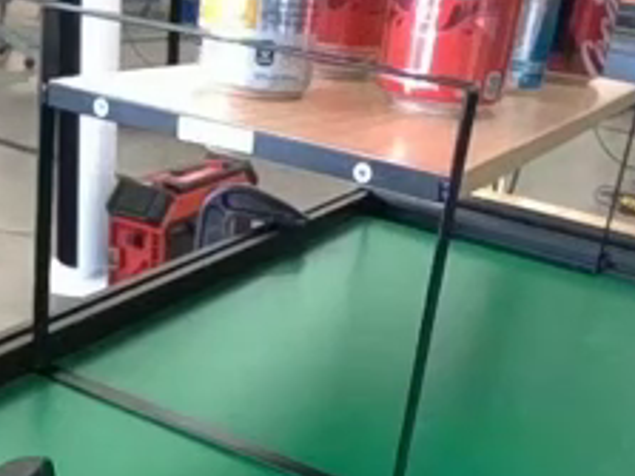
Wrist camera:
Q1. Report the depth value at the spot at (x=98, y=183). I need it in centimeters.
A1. 221.6 cm

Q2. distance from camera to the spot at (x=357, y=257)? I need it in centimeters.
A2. 68.2 cm

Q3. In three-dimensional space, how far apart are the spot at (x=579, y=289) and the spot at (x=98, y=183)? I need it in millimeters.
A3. 1698 mm

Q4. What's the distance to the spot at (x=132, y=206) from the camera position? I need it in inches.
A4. 90.3 in

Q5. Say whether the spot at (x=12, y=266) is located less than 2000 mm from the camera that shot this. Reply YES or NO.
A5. NO

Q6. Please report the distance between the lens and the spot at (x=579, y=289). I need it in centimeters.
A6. 68.5 cm

